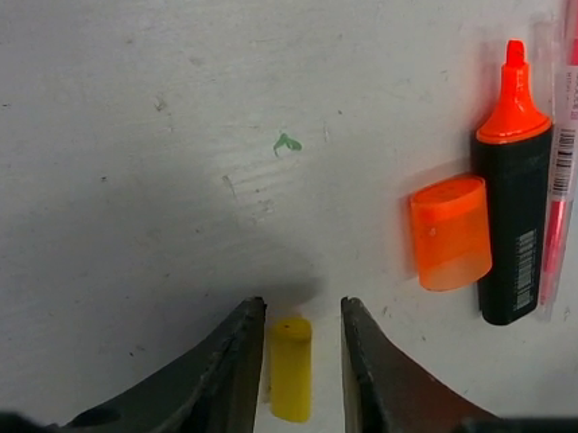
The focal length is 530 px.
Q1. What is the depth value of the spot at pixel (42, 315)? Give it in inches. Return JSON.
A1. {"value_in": 5.1}

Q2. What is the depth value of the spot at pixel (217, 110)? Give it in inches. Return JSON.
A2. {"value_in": 5.1}

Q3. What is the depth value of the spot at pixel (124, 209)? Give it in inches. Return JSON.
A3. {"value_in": 5.1}

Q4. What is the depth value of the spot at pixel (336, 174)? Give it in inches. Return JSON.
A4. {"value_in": 5.9}

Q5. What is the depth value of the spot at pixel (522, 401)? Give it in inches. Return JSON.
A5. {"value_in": 8.9}

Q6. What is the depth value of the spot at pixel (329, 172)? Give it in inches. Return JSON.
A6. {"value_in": 5.9}

